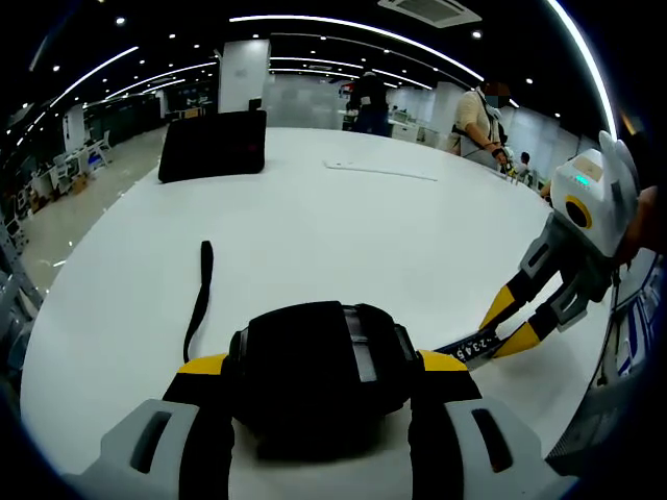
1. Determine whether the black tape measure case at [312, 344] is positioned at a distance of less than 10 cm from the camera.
yes
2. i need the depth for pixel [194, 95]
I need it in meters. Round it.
about 3.16 m
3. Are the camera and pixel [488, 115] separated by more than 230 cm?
no
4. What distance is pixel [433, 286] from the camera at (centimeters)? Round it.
about 22 cm
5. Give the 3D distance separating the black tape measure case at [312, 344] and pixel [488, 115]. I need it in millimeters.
about 1771 mm
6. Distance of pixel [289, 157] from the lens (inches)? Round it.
about 20 in
